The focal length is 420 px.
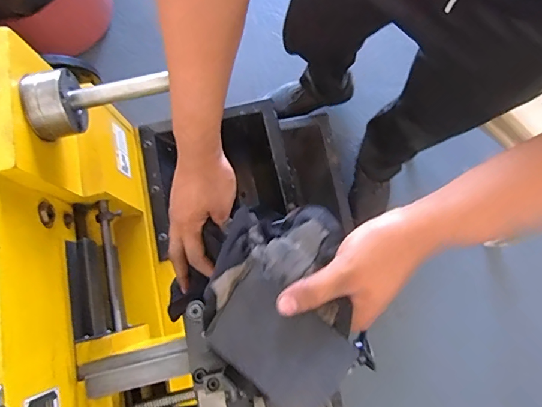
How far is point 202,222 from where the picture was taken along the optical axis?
1.602ft

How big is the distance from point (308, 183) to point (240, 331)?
90.2 centimetres

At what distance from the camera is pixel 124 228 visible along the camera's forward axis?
84.0 centimetres

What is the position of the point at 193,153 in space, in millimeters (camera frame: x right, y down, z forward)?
(-83, -55, 460)

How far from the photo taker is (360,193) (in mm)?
1191

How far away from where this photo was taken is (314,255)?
1.215ft

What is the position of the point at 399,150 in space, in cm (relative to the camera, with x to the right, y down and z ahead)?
(32.8, -13.7, 106.5)

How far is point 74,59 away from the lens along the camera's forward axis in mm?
730

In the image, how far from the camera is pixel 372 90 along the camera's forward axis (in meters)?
1.287

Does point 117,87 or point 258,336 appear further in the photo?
point 117,87

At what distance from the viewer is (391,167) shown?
3.662 feet

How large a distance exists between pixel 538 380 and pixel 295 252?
180.9cm

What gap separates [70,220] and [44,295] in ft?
0.413

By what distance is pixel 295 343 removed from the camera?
0.350m

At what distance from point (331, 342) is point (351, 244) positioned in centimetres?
7.6

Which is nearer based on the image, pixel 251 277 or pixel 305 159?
pixel 251 277

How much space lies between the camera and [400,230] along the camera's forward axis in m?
0.332

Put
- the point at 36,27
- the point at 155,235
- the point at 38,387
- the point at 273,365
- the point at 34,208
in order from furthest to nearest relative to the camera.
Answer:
1. the point at 36,27
2. the point at 155,235
3. the point at 34,208
4. the point at 38,387
5. the point at 273,365

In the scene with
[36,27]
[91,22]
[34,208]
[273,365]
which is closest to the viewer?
[273,365]

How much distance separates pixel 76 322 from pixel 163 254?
264 mm

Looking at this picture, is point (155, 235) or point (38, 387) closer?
point (38, 387)

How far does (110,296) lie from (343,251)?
0.466 metres

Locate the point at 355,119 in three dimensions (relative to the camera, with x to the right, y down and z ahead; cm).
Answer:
(26.4, -26.3, 129.1)
